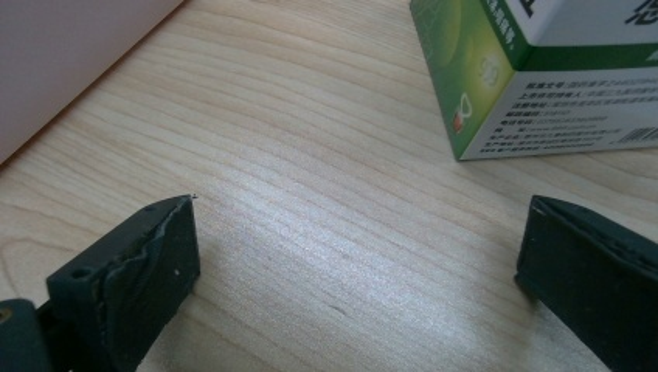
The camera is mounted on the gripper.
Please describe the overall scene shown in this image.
The view looks down at a light wood-grain surface, with two dark gripper fingers entering from the lower left and lower right. A green and white box with printed text stands at the upper right. Part of a plain, pale pinkish object is visible at the upper left.

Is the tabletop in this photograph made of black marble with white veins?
No, the tabletop is light in colour and has a wood-grain pattern.

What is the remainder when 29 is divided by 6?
The remainder is 5.

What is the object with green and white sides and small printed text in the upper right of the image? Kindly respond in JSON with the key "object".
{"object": "box"}

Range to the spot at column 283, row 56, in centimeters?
13.6 cm

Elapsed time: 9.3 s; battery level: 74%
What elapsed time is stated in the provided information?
9.3 s

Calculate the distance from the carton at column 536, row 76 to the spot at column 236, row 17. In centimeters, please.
12.2 cm

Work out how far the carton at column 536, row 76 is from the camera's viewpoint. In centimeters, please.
7.9 cm

